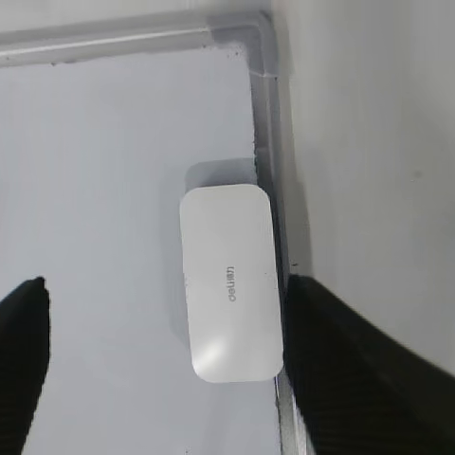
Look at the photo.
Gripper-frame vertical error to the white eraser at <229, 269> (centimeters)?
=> down 9.3 cm
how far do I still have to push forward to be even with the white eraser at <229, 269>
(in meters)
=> approximately 0.168 m
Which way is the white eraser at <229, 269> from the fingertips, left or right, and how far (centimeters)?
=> right 4.6 cm
